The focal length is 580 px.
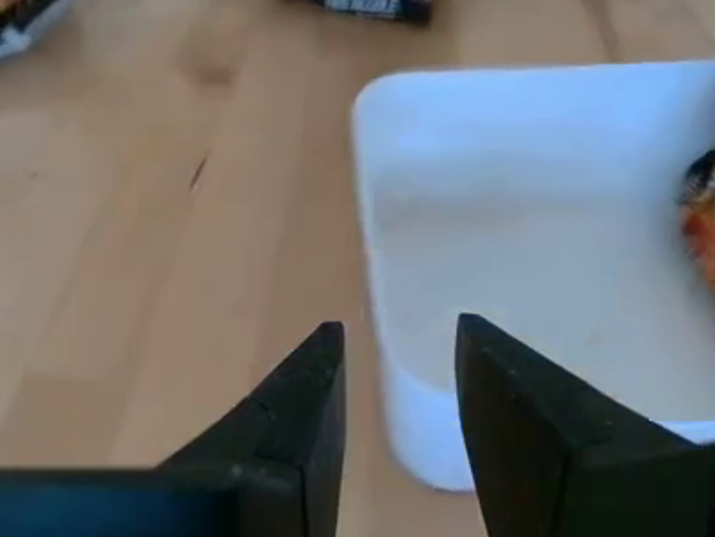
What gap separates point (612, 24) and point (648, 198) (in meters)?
0.188

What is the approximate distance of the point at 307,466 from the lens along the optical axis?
0.201 ft

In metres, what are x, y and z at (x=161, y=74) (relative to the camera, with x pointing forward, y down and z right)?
(0.361, -0.123, -0.125)

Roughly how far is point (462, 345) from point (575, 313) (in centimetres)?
16.8

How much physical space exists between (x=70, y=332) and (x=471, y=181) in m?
0.185

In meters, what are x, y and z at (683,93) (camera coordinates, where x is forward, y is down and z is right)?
(0.241, -0.072, 0.133)

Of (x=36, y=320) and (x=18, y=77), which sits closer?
(x=36, y=320)

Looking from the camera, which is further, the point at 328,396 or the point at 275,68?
the point at 275,68

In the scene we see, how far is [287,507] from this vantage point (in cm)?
5.3

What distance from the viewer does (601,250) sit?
0.882 feet

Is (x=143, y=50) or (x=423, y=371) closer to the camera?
(x=423, y=371)

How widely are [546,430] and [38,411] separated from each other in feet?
0.685

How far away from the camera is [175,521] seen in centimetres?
3.7

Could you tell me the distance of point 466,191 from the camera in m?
0.268

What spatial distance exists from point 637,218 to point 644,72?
0.074 metres

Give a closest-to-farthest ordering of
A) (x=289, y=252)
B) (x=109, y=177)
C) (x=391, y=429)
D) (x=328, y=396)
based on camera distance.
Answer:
(x=328, y=396) → (x=391, y=429) → (x=289, y=252) → (x=109, y=177)

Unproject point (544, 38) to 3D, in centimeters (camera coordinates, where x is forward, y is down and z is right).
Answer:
(39.1, -15.4, 12.5)

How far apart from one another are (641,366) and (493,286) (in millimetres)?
65

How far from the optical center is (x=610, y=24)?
403 millimetres

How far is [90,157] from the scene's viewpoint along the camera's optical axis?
309 mm

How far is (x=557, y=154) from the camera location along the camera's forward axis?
25.8cm

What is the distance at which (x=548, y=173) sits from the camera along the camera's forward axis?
0.267 m

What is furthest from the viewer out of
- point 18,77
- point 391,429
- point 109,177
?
point 18,77
